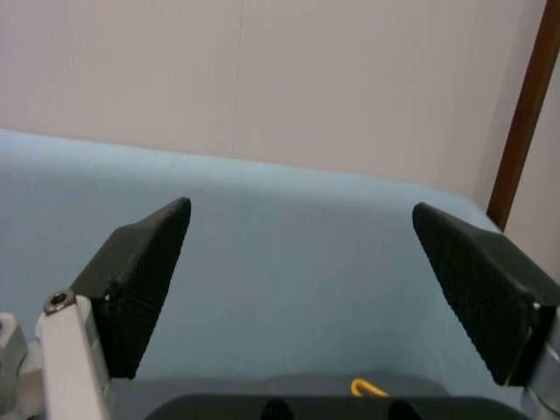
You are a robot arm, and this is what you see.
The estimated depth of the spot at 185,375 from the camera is sixty-two centimetres.
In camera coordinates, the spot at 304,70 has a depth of sixty centimetres.
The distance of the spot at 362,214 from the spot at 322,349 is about twenty-six centimetres.
